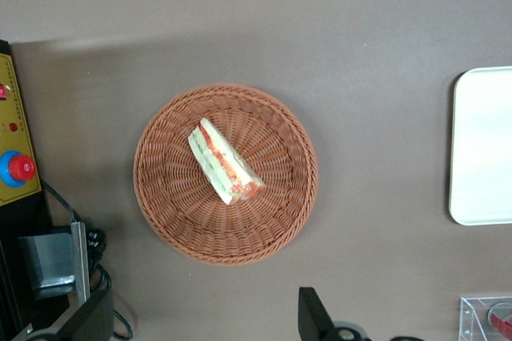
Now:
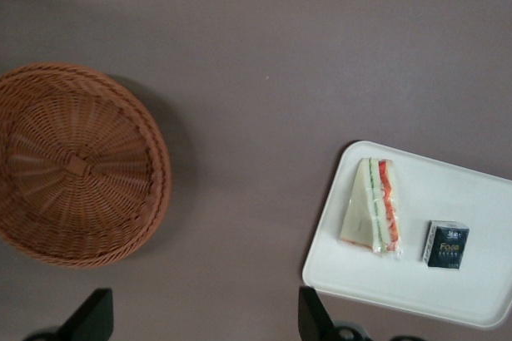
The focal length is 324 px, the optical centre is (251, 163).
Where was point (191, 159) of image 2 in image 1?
[318, 138]
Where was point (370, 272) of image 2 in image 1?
out of view
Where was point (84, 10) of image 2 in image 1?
[197, 42]
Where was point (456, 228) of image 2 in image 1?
out of view
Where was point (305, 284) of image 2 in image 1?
[457, 222]
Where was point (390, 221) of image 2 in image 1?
out of view
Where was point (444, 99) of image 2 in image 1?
out of view
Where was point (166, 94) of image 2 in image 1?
[282, 88]
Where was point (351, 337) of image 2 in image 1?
on the gripper
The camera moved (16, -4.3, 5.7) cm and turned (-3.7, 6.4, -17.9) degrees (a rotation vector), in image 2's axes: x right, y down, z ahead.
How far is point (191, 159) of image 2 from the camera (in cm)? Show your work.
Same point in image 1: (318, 138)
Lens distortion: small
With the camera's turn undone = (318, 138) rotated by (3.7, -6.4, 17.9) degrees = (289, 134)
Parallax in x = 289 - 191 = 98 px
Pixels from centre = 289 - 251 = 38 px
Depth = (focal length * move right - pixels from centre * move ahead) / parallax = (324 * 16 - 38 * 5.7) / 98 = (5184 - 216.6) / 98 = 4967.4 / 98 = 50.7 cm
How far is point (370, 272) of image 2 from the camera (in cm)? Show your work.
Same point in image 1: out of view, so can't triangulate
Estimated depth ~ 54.8 cm
